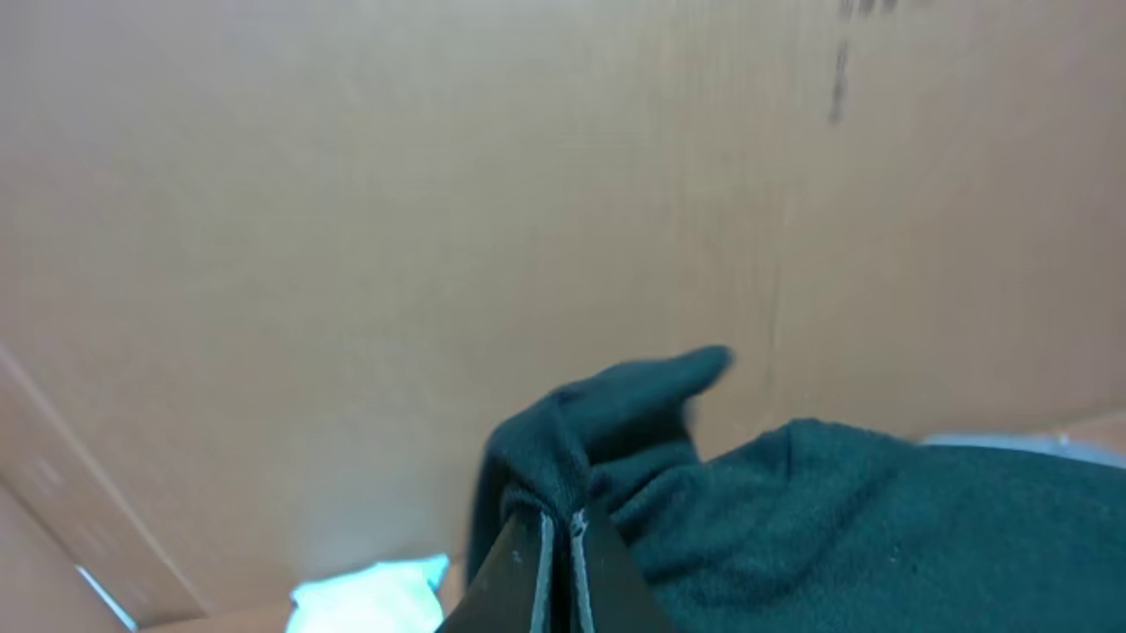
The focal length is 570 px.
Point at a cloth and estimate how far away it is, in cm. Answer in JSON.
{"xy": [380, 598], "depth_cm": 73.2}
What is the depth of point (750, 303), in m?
0.687
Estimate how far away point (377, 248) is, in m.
0.560
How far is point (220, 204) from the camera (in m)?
0.513
